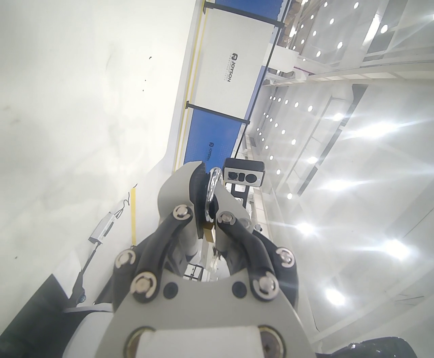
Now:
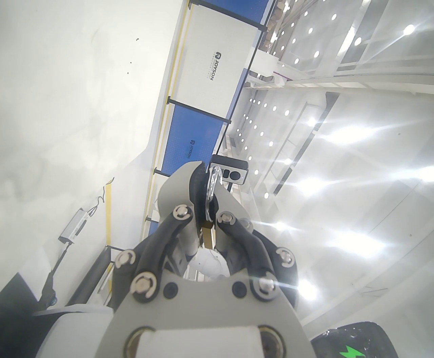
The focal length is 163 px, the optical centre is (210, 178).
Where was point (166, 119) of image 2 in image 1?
[185, 123]
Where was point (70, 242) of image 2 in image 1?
[99, 243]
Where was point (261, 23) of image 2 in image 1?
[278, 19]
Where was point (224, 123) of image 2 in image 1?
[243, 124]
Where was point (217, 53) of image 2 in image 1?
[233, 55]
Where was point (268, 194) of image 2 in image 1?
[292, 194]
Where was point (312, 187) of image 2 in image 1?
[340, 187]
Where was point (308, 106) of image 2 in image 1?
[333, 100]
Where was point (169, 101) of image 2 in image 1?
[187, 105]
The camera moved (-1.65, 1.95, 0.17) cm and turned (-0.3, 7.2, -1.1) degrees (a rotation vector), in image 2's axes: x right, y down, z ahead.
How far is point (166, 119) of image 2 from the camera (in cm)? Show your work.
Match in image 1: (185, 123)
Lens distortion: small
Without the rotation = (185, 123) rotated by (0.3, -7.2, 1.1) degrees = (165, 120)
Parallax in x = 165 − 166 = -1 px, too small to triangulate
Estimated depth ≈ 295.4 cm
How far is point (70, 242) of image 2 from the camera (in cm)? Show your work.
Match in image 1: (99, 243)
Lens distortion: too large to triangulate
Estimated depth ≈ 125.5 cm
